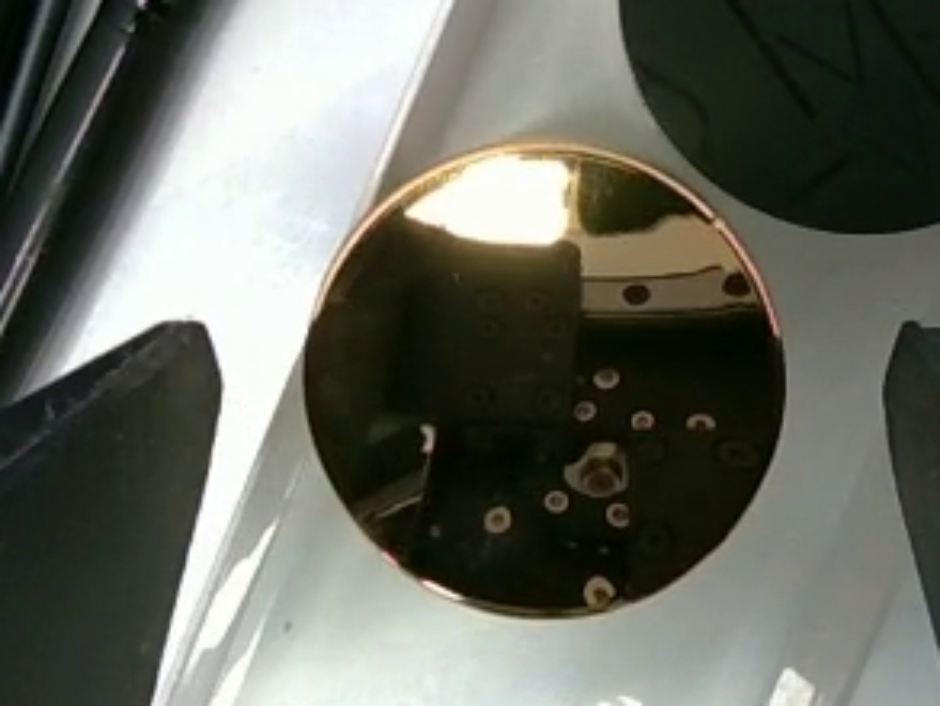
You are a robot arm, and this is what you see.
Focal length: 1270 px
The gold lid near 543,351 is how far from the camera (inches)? 5.8in
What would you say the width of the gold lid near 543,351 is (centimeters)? 5.5cm
